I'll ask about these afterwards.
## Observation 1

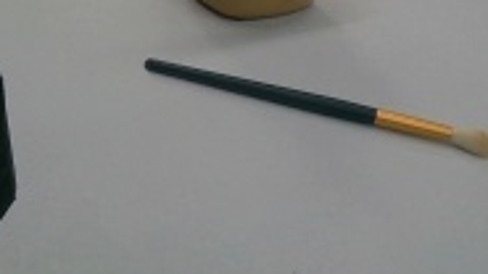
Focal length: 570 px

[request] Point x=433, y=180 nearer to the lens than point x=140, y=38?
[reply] Yep.
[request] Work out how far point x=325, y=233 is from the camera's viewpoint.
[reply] That's 0.213 metres.
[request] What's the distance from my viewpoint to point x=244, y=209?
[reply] 0.214 metres from the camera.
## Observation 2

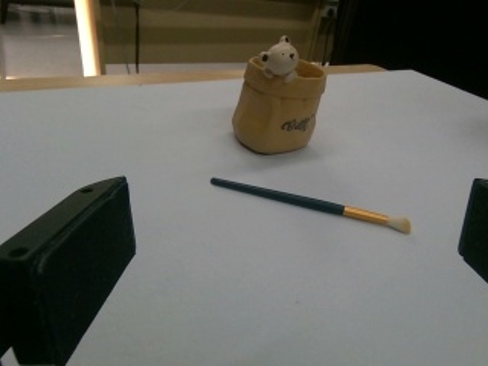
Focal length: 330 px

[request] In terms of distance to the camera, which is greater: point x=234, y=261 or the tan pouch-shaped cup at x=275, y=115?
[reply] The tan pouch-shaped cup at x=275, y=115 is the farther one.
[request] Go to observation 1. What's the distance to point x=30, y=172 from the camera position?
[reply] Roughly 0.209 metres from the viewpoint.
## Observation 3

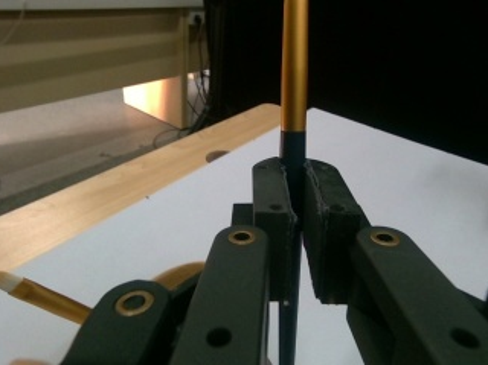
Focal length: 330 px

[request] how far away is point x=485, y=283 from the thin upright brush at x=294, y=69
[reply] 0.316 metres or so.
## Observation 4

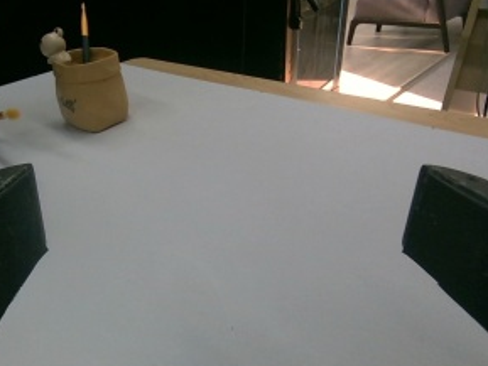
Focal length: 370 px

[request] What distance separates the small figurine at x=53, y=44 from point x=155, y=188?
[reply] roughly 0.212 metres
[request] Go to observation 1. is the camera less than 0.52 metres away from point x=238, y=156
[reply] Yep.
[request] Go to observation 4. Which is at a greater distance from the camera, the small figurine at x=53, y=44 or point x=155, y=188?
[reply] The small figurine at x=53, y=44 sits farther back.
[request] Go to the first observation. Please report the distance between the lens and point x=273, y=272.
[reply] 0.196 metres, roughly.
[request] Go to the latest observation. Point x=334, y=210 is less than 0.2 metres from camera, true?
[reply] Nope.
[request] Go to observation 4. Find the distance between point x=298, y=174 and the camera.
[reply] Approximately 0.306 metres.
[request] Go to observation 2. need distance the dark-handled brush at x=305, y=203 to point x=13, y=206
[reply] My estimate is 0.205 metres.
